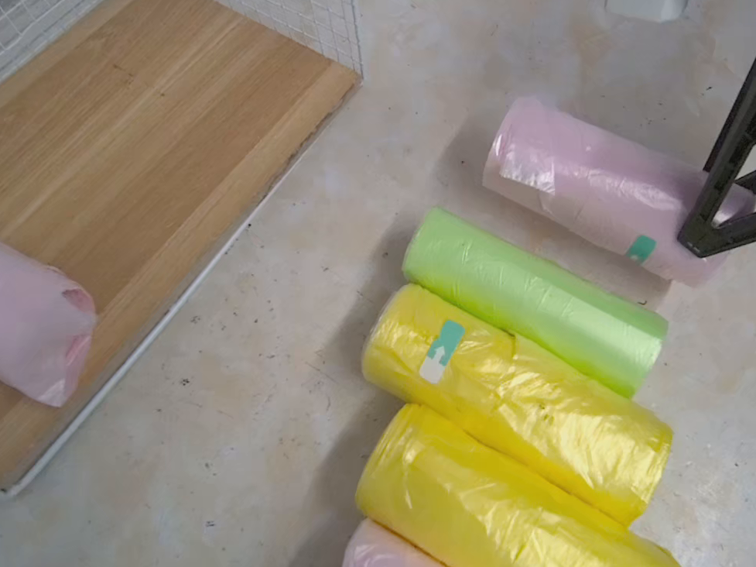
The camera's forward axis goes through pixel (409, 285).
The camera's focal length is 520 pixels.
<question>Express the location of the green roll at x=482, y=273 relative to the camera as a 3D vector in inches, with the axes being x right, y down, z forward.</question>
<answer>(1.0, -0.8, 9.7)</answer>
